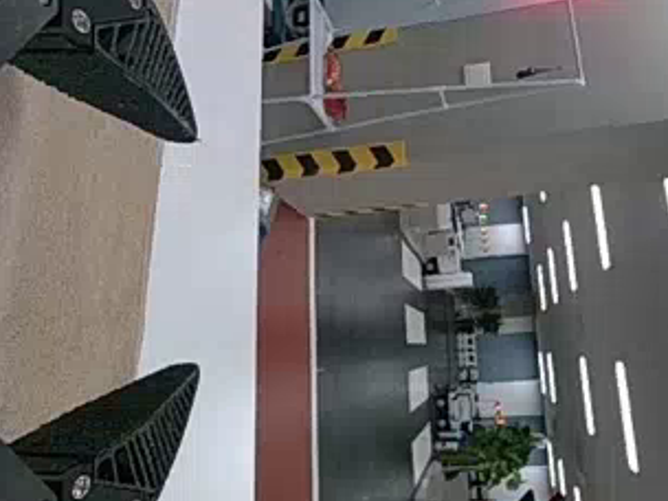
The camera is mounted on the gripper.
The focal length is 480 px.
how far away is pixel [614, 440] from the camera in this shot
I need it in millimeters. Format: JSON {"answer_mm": 6086}
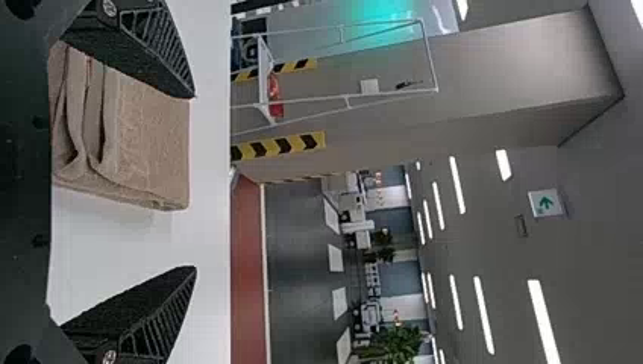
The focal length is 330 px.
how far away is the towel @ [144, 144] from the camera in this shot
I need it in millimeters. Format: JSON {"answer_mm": 404}
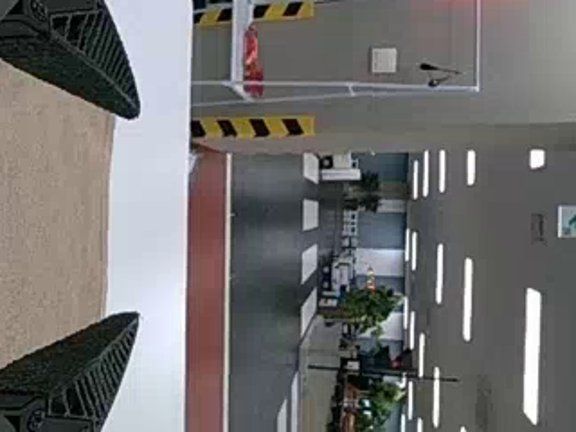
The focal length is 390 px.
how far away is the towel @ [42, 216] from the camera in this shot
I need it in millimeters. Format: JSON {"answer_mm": 348}
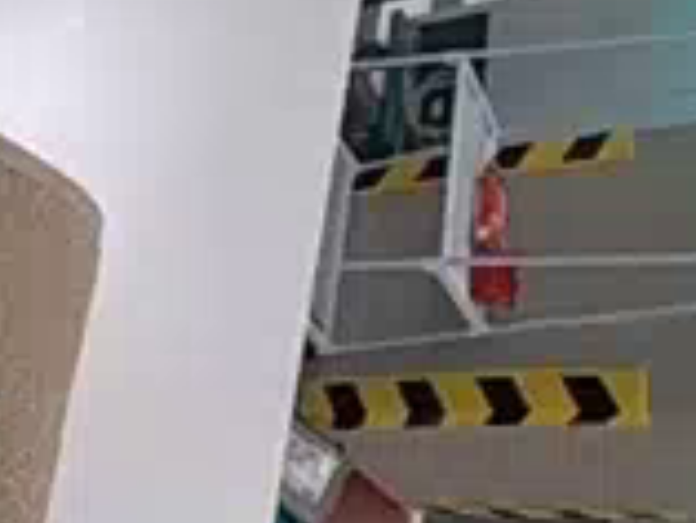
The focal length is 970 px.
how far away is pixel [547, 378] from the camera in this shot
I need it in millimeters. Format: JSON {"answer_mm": 2082}
